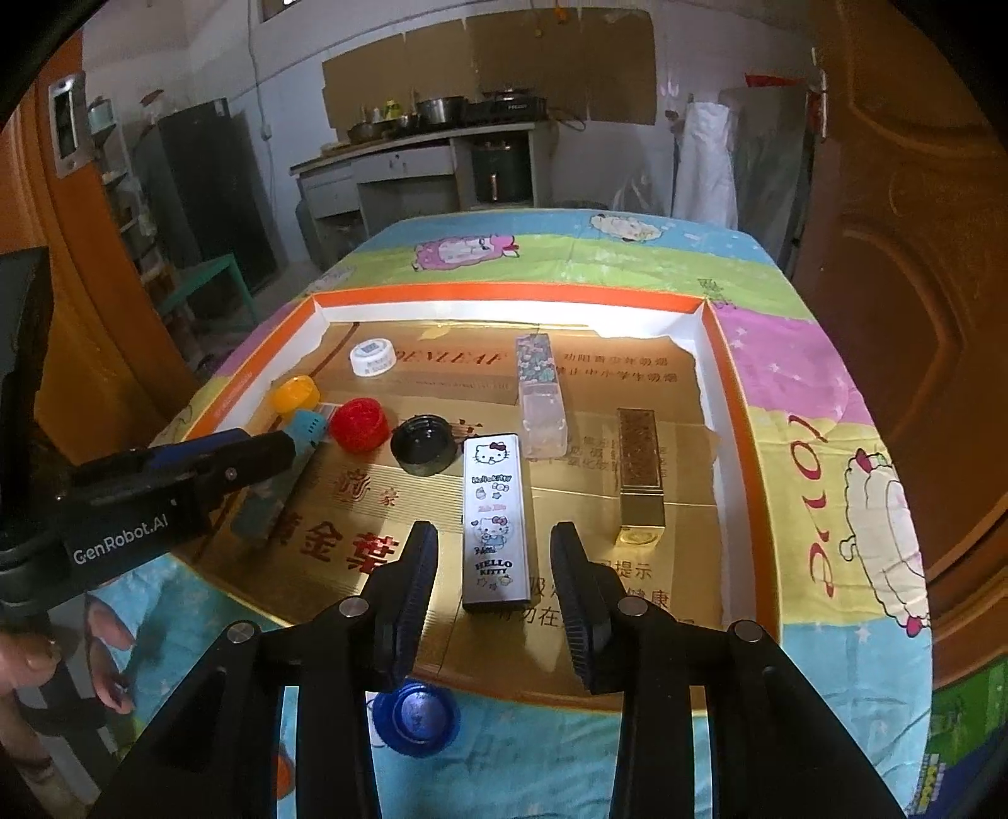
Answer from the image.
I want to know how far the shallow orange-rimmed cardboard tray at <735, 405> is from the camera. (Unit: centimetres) Around 16.0 centimetres.
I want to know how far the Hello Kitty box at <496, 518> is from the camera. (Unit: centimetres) Around 15.0 centimetres.
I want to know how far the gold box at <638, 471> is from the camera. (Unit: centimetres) Around 14.9 centimetres.
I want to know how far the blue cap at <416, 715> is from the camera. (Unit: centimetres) Around 10.9 centimetres.
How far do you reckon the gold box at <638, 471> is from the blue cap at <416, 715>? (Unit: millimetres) The distance is about 127 millimetres.
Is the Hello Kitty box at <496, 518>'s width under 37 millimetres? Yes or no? yes
